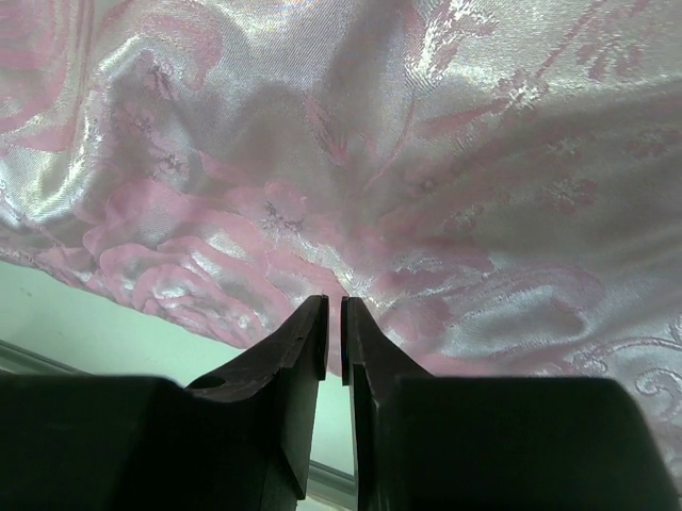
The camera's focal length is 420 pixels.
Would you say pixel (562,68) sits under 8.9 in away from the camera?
Yep
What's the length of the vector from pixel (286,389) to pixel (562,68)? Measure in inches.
I get 4 in.
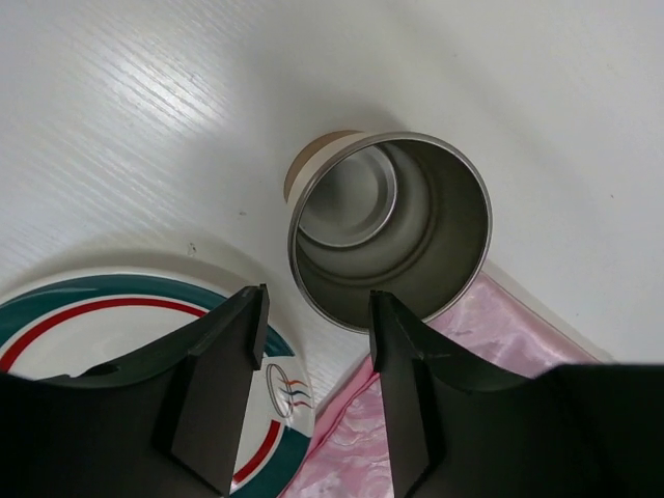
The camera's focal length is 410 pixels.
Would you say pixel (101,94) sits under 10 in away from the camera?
Yep
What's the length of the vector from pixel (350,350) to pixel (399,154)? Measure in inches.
I get 5 in.
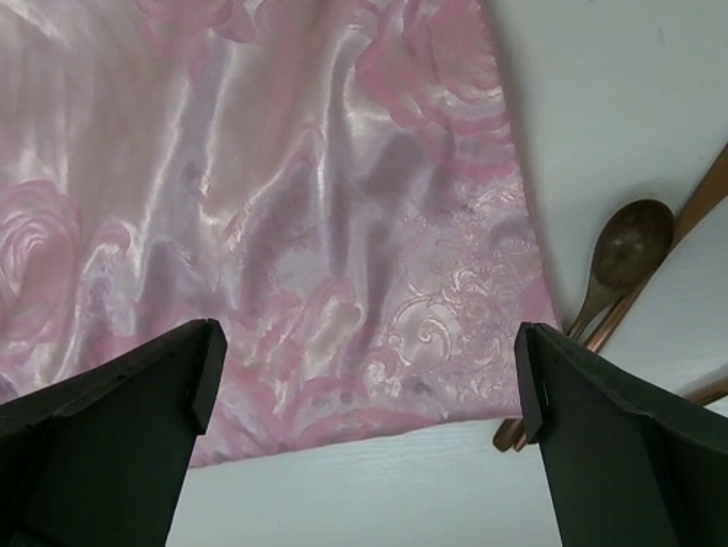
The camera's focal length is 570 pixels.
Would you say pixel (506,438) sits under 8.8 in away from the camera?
Nope
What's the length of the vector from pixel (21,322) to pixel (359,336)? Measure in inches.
I get 10 in.
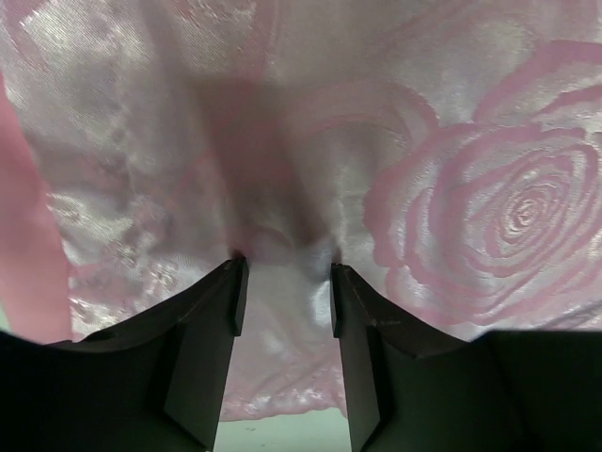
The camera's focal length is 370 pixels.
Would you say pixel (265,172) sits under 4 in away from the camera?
Nope
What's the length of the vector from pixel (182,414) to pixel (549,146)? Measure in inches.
I get 6 in.
